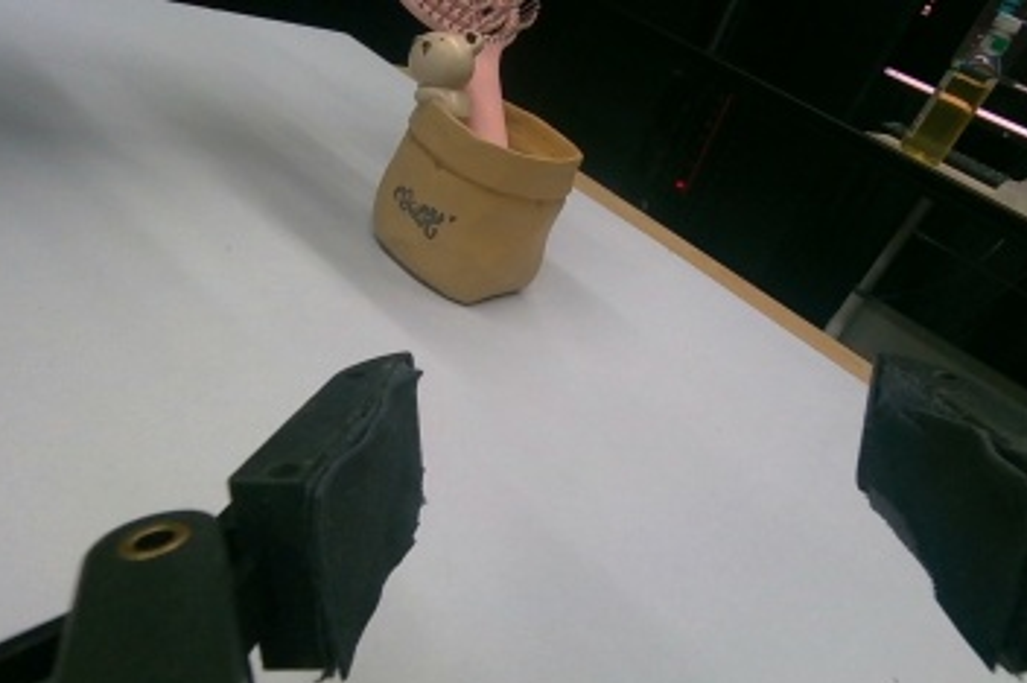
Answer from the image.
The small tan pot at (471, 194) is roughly 8 cm across.
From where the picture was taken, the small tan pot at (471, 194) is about 27 cm away.
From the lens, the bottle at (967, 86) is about 107 cm away.
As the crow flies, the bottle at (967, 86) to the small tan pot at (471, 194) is 114 cm.
